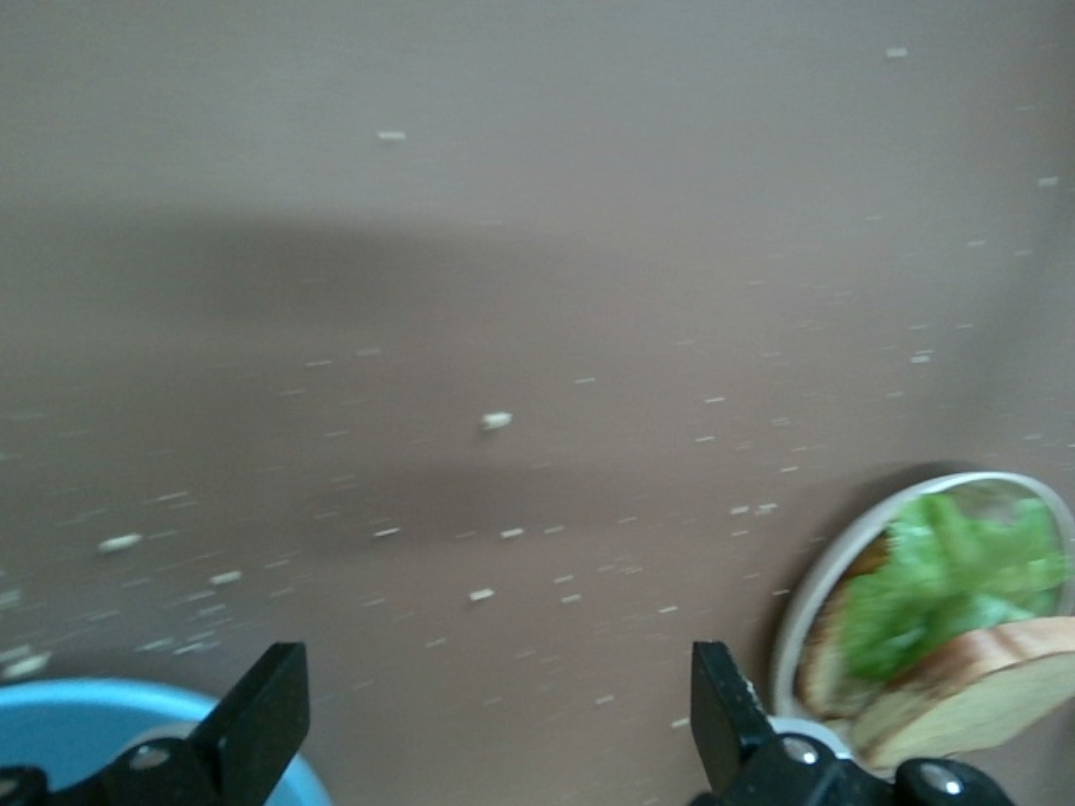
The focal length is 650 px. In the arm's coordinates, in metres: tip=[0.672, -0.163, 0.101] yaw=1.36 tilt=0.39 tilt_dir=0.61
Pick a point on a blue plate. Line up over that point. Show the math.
Blue plate: at (61, 726)
Going straight down, the gripper lands at: (438, 477)
Offset right in the image ≈ -0.141 m
Offset up in the image ≈ -0.064 m
Image right, in the arm's axes = (cos(yaw), sin(yaw)) = (cos(1.36), sin(1.36)) = (0.209, 0.978)
Image up, in the arm's axes = (-sin(yaw), cos(yaw)) = (-0.978, 0.209)
Move = offset right × image right + offset up × image up = -0.141 × (0.209, 0.978) + (-0.064) × (-0.978, 0.209) = (0.033, -0.151) m
Goal = tip + move = (0.672, -0.163) + (0.033, -0.151) = (0.705, -0.314) m
Distance to move = √(0.033² + (-0.151)²) = 0.155 m
Lined up to begin with (within 0.02 m)? 0.155 ≥ 0.02, so no
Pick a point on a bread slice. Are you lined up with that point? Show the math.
Bread slice: at (986, 684)
Going straight down, the gripper lands at: (438, 477)
Offset right in the image ≈ 0.250 m
Offset up in the image ≈ -0.125 m
Image right, in the arm's axes = (cos(yaw), sin(yaw)) = (cos(1.36), sin(1.36)) = (0.209, 0.978)
Image up, in the arm's axes = (-sin(yaw), cos(yaw)) = (-0.978, 0.209)
Move = offset right × image right + offset up × image up = 0.250 × (0.209, 0.978) + (-0.125) × (-0.978, 0.209) = (0.174, 0.218) m
Goal = tip + move = (0.672, -0.163) + (0.174, 0.218) = (0.846, 0.055) m
Distance to move = √(0.174² + 0.218²) = 0.279 m
Lined up (within 0.02 m)? 0.279 ≥ 0.02, so no
